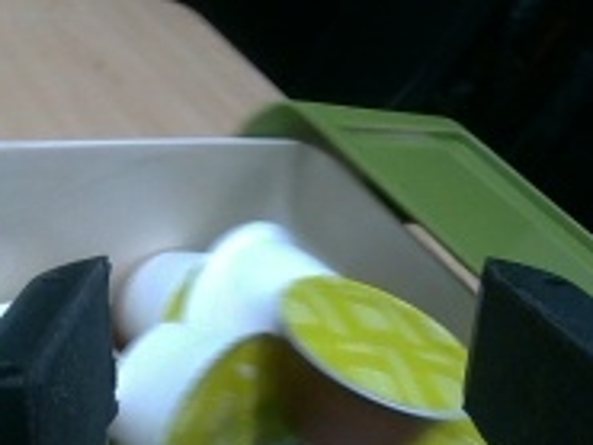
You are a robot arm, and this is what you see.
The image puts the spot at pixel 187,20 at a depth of 0.662 m.
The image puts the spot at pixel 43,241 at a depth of 0.179 m.
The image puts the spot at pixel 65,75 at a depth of 0.447 m.
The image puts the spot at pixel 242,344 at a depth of 0.162 m.
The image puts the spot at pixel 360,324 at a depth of 0.170 m.
